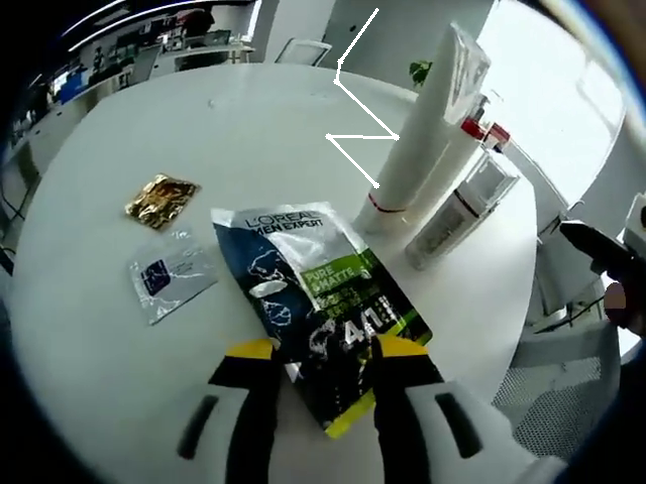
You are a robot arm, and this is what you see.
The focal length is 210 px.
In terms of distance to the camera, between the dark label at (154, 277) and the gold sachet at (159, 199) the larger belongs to the gold sachet.
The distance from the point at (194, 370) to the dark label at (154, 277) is 7 cm.
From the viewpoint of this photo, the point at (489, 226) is 29 cm away.
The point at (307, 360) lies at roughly 12 cm from the camera.
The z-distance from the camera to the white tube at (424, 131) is 11 cm.
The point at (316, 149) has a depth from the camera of 27 cm.
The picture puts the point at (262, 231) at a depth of 15 cm.
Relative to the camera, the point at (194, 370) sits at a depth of 10 cm.
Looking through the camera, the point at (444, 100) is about 9 cm away.
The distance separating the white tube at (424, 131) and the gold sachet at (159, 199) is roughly 23 cm.
